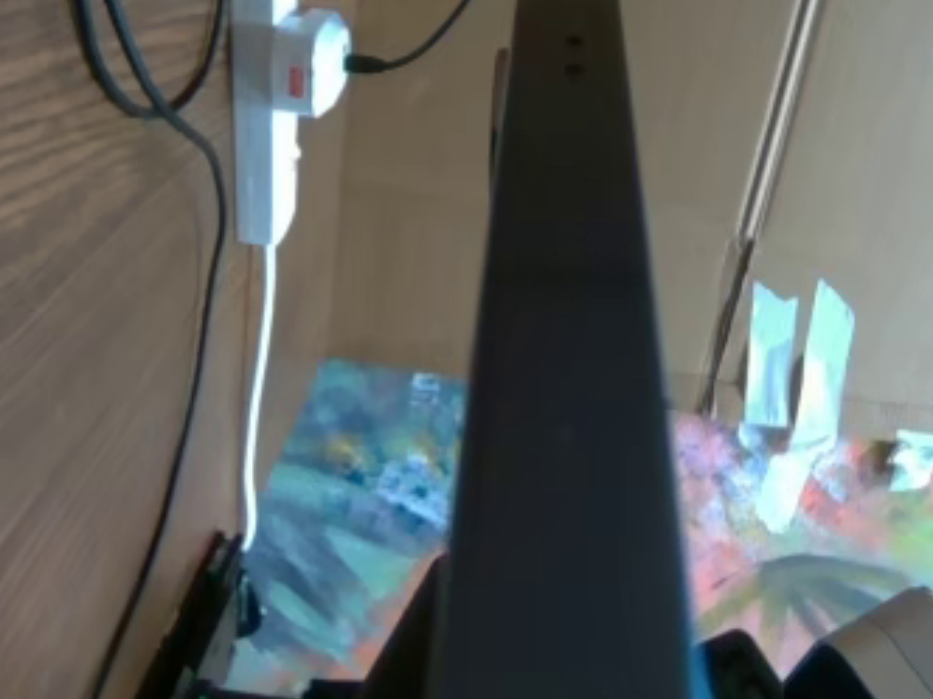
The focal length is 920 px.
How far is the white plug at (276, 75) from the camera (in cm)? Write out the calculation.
Physical span ≈ 6.1 cm
Opposite edges: (234, 75), (344, 75)
Span in the image = 344 - 234 = 110 px
Distance = focal length * physical span / span in the image = 920 * 6.1 / 110 = 51.0 cm
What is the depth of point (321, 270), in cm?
92.5
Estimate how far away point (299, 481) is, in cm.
115.1
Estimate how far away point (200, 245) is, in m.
0.510
